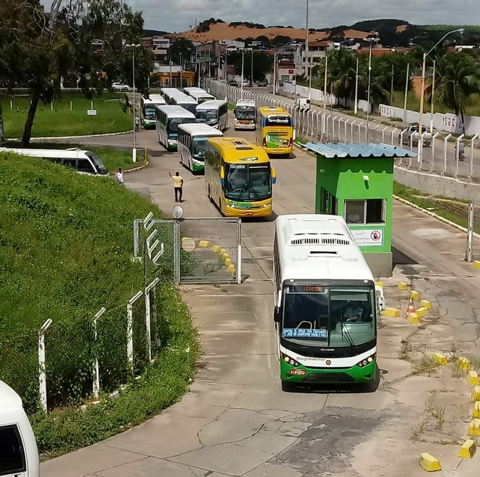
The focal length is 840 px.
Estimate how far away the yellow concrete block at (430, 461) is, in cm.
1174.2
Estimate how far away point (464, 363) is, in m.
16.250
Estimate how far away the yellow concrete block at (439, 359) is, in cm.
1662.5
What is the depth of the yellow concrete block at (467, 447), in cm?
1220.3
